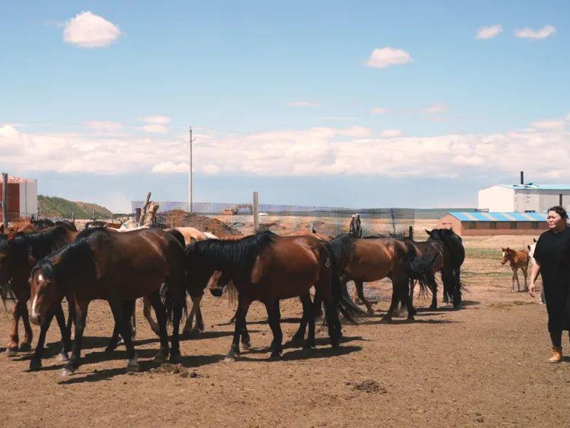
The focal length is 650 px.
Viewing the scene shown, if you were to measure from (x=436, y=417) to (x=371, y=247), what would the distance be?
7.15 m

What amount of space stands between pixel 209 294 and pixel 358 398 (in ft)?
35.2

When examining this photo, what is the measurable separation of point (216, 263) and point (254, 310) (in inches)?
233

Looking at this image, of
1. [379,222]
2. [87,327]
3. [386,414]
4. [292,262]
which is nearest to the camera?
[386,414]

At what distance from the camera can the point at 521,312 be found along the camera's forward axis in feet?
48.4

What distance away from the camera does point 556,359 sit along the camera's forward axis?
350 inches

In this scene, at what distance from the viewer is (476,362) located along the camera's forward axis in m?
9.15

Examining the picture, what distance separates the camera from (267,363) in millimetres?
9164

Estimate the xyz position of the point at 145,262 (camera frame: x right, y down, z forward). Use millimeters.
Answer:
(-1949, 685, 8963)

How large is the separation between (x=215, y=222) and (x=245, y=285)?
11.0m

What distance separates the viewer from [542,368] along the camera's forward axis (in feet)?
28.3

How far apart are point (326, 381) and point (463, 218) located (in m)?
53.4

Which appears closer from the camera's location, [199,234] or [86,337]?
[86,337]

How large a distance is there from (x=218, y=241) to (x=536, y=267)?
15.0 ft

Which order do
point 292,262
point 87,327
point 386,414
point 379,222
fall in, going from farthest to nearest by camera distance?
point 379,222
point 87,327
point 292,262
point 386,414

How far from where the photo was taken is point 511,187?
74.7 meters

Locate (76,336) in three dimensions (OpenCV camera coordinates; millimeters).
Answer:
(-2701, 1594, 8265)

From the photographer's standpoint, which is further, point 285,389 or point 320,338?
point 320,338

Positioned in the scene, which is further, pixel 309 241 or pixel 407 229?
pixel 407 229

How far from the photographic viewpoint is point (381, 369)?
343 inches

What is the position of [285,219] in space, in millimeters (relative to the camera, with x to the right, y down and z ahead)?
(17, 158, 19154)

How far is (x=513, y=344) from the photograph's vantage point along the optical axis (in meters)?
10.5

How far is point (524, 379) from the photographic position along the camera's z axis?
8076 millimetres
